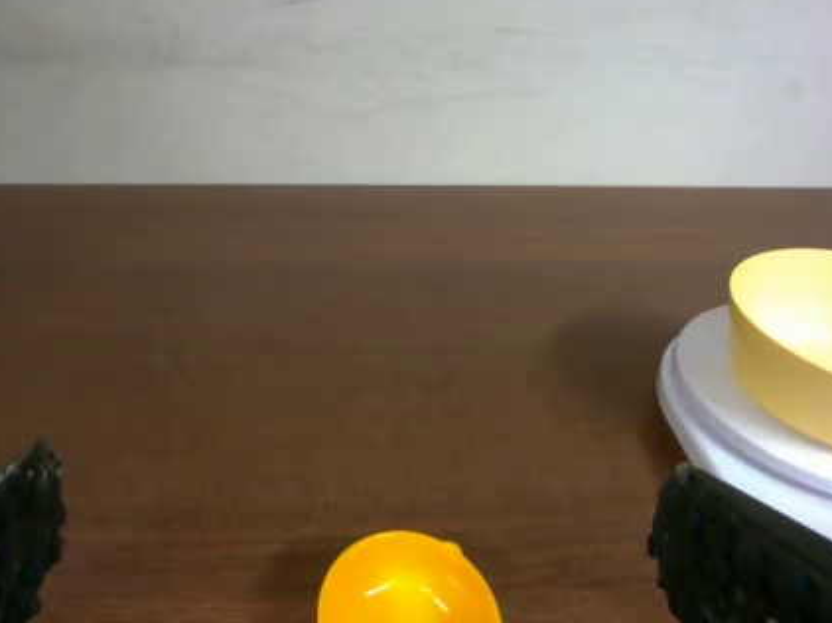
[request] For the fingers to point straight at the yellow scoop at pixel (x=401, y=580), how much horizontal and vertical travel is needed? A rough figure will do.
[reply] right 1 centimetre, down 14 centimetres
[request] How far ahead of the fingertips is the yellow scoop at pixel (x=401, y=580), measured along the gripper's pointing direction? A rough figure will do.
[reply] 9 centimetres
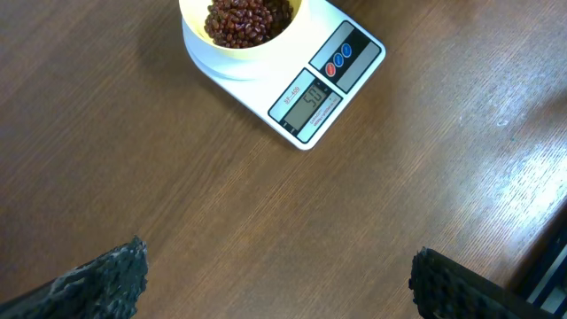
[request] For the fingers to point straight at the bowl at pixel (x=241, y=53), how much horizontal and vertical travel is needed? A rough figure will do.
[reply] left 4 centimetres, up 4 centimetres
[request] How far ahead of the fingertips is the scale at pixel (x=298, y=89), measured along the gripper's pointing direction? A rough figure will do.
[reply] 25 centimetres
